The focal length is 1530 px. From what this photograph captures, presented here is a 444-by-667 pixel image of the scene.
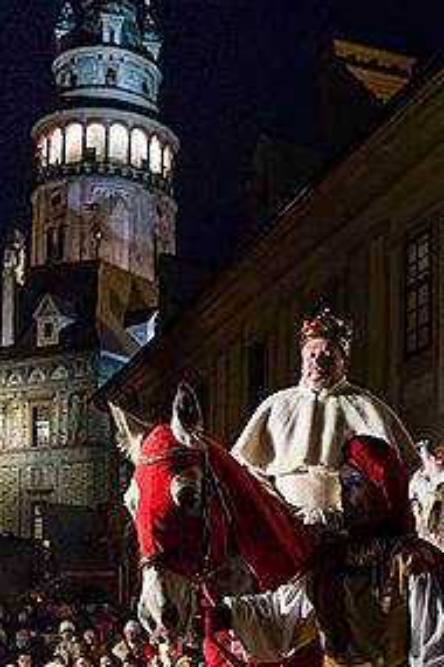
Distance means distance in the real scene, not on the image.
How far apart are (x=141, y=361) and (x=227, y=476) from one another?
39.3 metres

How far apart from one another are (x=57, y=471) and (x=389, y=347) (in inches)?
1872

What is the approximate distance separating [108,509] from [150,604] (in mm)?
49287

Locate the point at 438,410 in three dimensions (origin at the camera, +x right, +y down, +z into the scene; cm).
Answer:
(317, 113, 2226)

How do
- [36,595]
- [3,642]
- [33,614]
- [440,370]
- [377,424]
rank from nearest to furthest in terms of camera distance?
[377,424]
[440,370]
[3,642]
[33,614]
[36,595]

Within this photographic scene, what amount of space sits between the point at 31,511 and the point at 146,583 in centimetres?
6657

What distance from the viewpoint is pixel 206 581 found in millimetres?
5804

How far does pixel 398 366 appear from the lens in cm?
2402

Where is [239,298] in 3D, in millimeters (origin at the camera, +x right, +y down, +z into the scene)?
(391, -774, 33940)

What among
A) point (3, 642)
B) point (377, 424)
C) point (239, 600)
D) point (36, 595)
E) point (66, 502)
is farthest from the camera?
point (66, 502)

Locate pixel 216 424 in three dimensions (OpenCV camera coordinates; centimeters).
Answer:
(-14, 218, 3648)

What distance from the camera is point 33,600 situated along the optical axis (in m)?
41.2

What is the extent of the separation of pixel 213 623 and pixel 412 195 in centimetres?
1903

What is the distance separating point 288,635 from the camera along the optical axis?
5.59 metres

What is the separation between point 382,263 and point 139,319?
50.1 meters

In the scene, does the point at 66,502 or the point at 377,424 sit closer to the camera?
the point at 377,424

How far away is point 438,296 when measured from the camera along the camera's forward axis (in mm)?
22717

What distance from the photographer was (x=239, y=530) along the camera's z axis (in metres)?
5.93

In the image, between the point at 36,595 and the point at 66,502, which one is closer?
the point at 36,595

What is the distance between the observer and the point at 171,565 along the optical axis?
5.63 meters

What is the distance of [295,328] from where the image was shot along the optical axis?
29.8 metres

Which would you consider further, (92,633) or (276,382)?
(276,382)

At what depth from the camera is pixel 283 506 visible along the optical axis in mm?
6215
